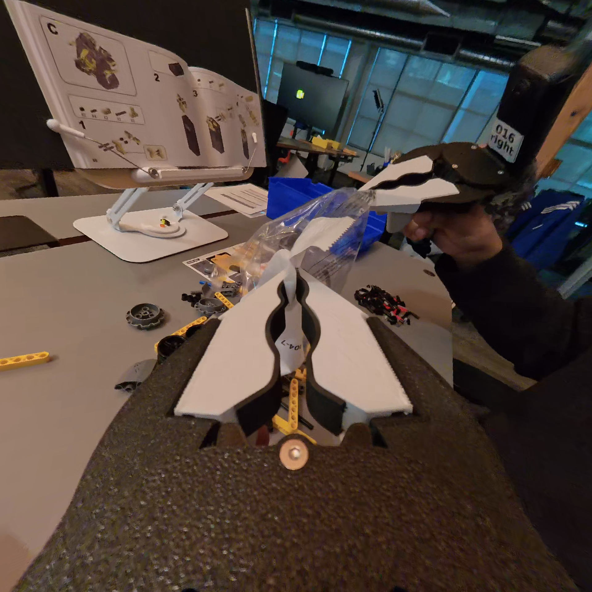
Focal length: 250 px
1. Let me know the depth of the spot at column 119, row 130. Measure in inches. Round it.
11 inches, roughly.
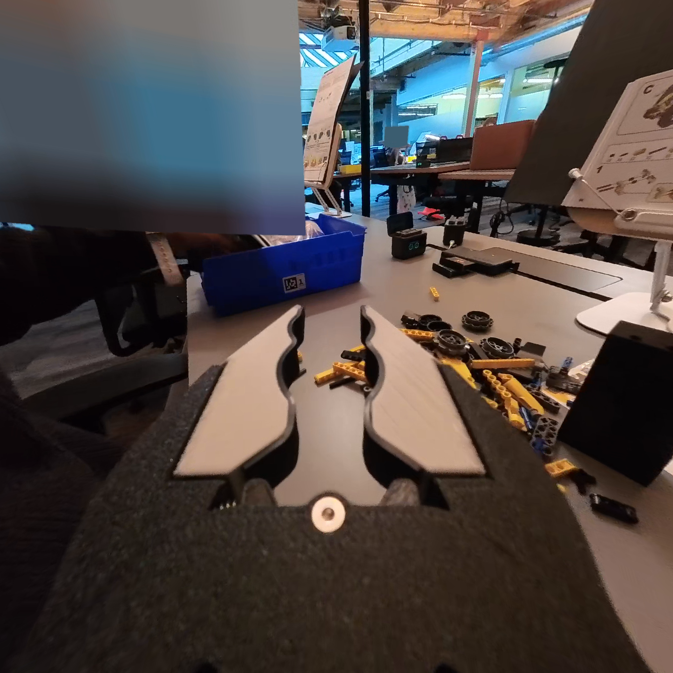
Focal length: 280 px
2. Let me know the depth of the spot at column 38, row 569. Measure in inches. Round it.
7 inches, roughly.
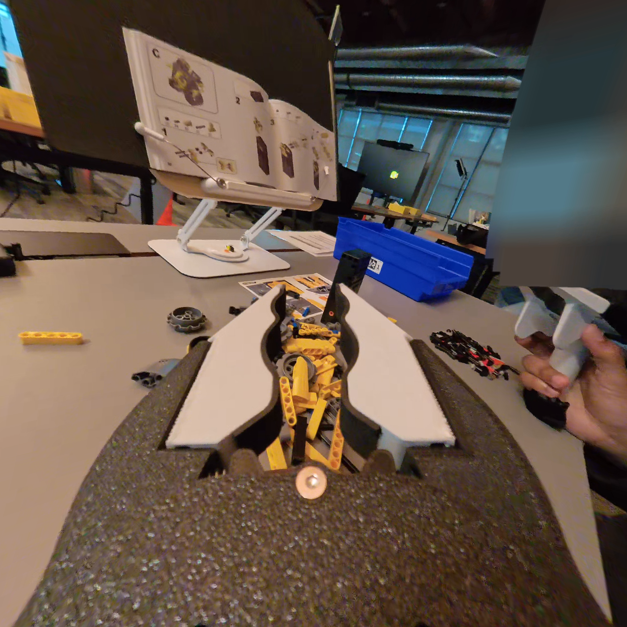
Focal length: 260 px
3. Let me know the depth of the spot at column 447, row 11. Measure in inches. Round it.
137 inches, roughly.
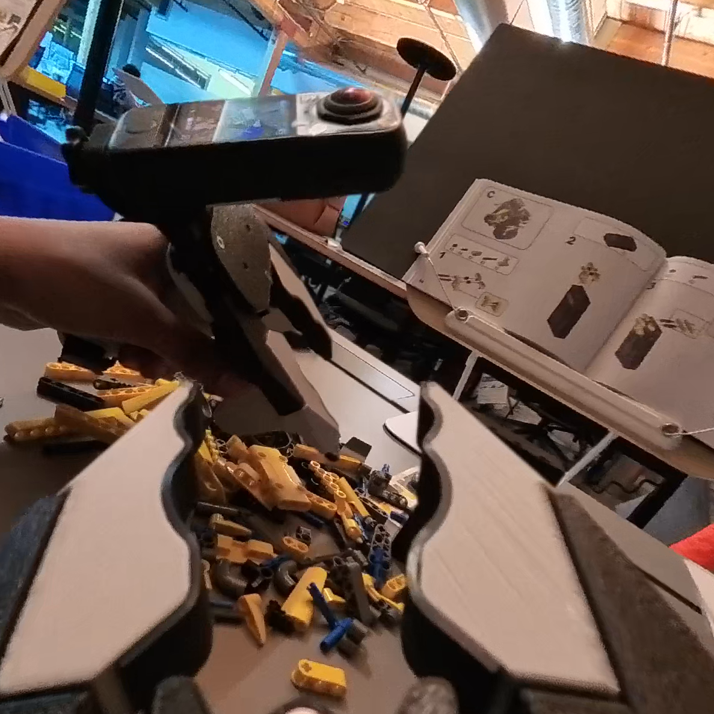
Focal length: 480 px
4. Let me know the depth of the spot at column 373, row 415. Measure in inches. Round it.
21 inches, roughly.
